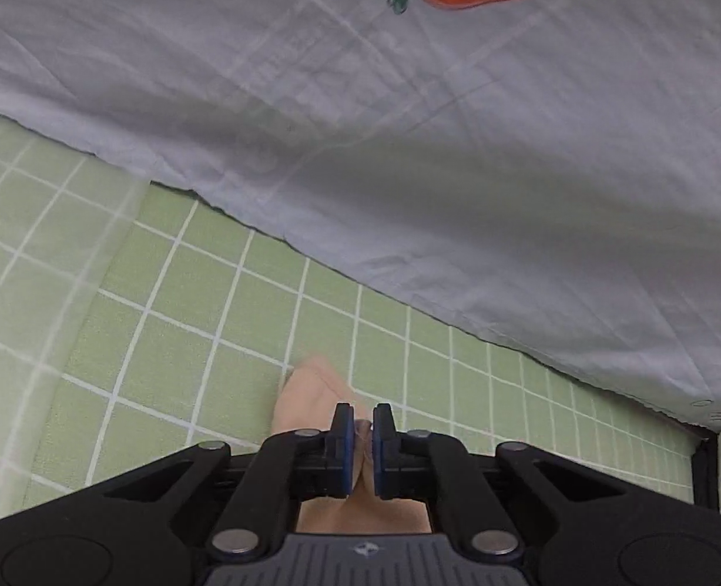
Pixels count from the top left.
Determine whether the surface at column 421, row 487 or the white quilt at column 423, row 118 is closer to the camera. The surface at column 421, row 487, by the look of it.
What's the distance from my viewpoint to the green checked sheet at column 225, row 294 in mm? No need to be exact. Close to 223 millimetres.
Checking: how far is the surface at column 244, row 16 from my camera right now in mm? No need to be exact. Looks like 183 millimetres.
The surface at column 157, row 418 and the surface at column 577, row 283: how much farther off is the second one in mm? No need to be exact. It's 124 millimetres farther away.
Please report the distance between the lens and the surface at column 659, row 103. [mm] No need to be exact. It's roughly 185 millimetres from the lens.
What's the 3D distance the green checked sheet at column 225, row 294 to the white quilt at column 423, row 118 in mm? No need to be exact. 139 millimetres
